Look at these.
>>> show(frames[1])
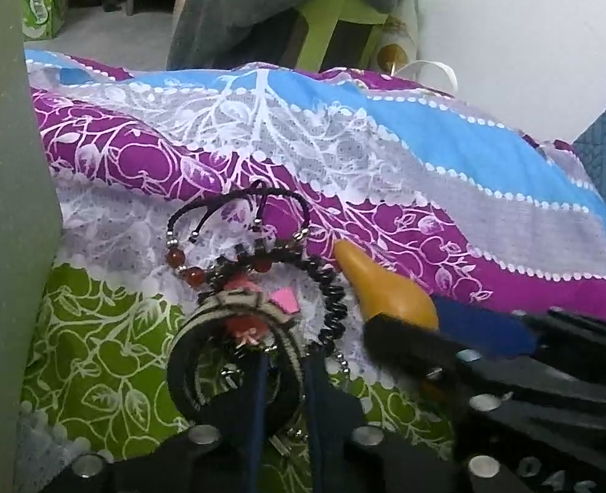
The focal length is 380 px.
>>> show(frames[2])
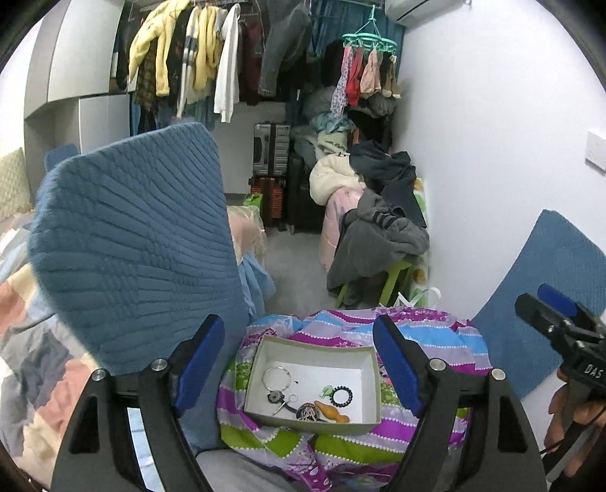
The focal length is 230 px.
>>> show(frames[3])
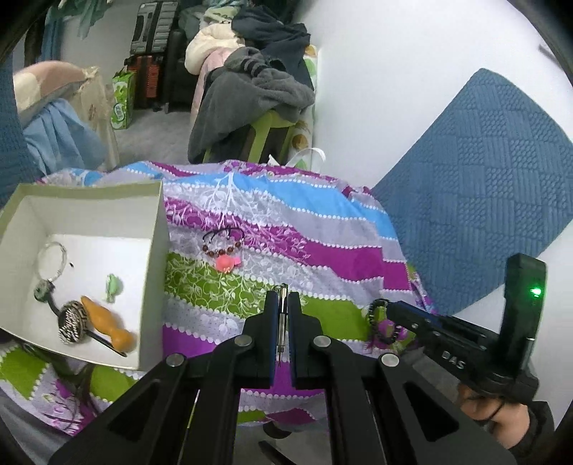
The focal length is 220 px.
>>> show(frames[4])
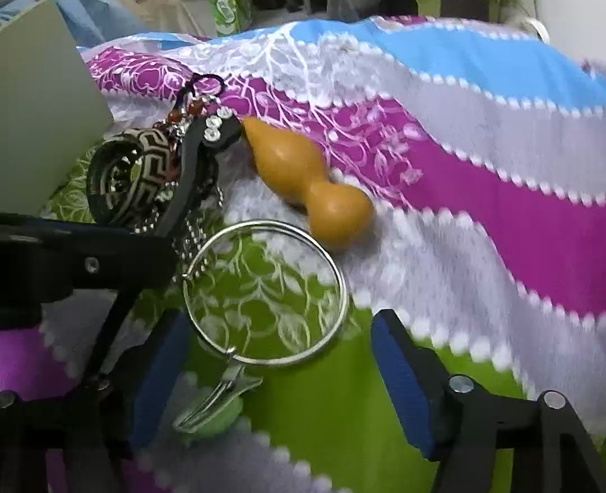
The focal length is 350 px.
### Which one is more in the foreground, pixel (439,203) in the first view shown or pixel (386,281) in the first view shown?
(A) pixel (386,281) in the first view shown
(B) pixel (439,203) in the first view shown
(A)

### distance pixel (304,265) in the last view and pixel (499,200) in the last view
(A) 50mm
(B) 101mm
(B)

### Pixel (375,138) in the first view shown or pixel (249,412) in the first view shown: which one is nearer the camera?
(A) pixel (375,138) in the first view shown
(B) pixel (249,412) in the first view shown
(B)

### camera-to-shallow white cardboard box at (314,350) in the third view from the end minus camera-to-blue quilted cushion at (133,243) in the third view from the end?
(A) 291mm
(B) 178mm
(A)

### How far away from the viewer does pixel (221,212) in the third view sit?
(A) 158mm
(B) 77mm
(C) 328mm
(C)

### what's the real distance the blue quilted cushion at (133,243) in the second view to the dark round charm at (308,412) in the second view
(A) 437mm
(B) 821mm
(A)

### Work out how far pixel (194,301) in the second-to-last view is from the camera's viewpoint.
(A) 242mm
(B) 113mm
(A)

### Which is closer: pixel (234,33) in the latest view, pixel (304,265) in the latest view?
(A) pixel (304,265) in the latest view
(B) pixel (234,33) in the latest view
(A)

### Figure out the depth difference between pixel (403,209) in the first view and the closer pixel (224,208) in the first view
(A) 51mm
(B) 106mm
(A)

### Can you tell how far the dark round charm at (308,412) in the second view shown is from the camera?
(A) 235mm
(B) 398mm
(B)

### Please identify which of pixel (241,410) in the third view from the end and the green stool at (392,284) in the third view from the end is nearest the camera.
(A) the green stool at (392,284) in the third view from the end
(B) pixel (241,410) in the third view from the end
(B)

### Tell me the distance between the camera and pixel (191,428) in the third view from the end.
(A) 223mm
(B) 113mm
(A)

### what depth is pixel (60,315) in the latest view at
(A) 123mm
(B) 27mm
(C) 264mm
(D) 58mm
(A)

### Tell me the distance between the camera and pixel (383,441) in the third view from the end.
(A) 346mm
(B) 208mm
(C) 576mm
(A)

